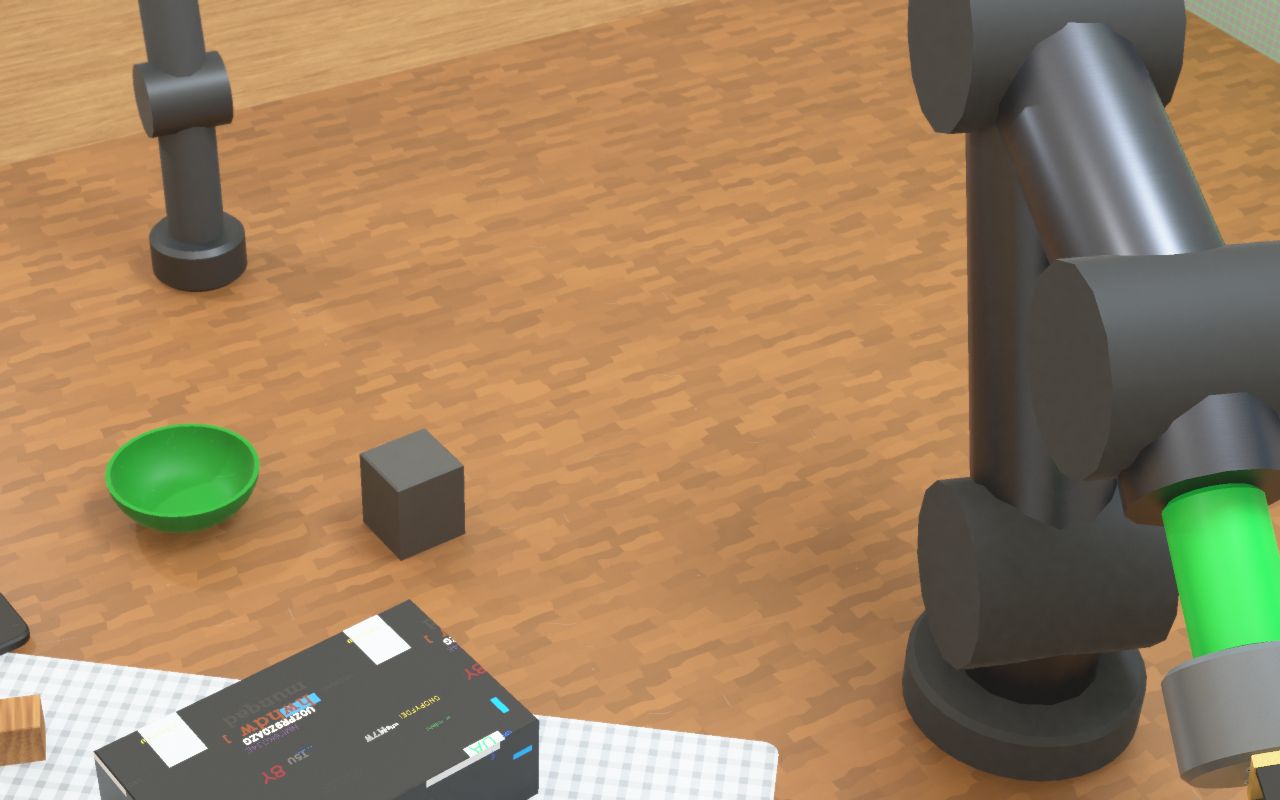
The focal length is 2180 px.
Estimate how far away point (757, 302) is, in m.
1.616
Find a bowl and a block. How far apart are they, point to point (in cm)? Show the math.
Bowl: at (183, 477), depth ≈ 141.8 cm
Block: at (412, 493), depth ≈ 133.9 cm
Offset across the image ≈ 15.8 cm
Depth offset = 141.8 − 133.9 = 7.9 cm
Straight-line distance = √(offset across the image² + depth offset²) = √(15.8² + 7.9²) = 17.7 cm
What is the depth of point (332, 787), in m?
1.130
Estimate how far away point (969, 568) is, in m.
1.172
